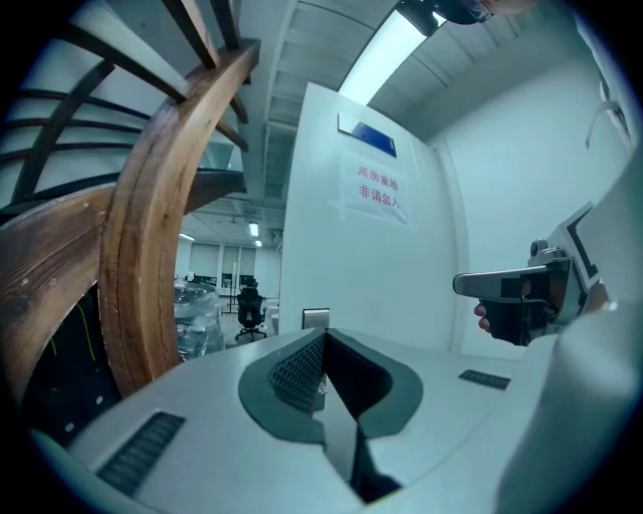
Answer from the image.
Comparing pixel x=365, y=312 and pixel x=245, y=122, the more distant object is pixel x=245, y=122.
Pixel x=313, y=268 is at a depth of 36.8 cm.
Seen from the camera, pixel x=368, y=271 lies at a depth of 42.8 cm.
Between pixel x=203, y=249 and pixel x=372, y=253, the one that lies farther from the camera is pixel x=203, y=249.
Pixel x=387, y=276 sits 45.6 cm from the camera.
